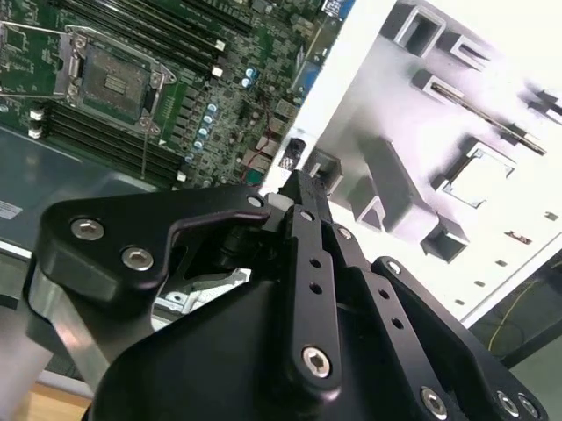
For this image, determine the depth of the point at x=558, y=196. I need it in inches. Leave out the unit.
15.3
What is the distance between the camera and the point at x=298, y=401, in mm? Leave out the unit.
58
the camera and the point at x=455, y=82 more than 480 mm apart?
no
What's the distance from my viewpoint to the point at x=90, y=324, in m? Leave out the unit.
0.065
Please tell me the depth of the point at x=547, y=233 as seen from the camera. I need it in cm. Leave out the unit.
41.4
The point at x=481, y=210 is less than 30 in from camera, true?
yes
